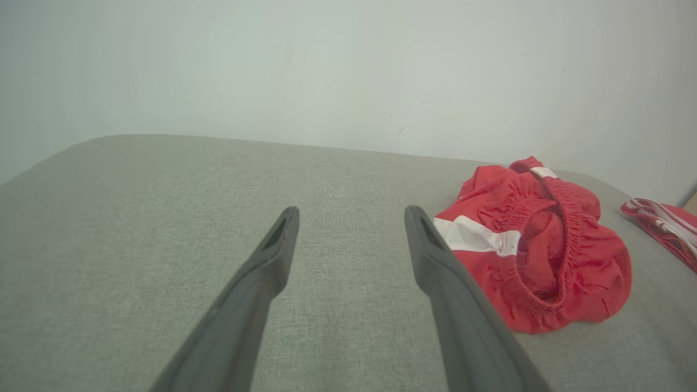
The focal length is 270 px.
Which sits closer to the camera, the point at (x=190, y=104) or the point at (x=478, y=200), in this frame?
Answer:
the point at (x=478, y=200)
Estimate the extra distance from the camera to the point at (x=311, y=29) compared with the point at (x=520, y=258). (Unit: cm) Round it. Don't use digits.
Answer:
twenty-eight centimetres
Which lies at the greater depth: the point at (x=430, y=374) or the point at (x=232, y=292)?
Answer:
the point at (x=430, y=374)
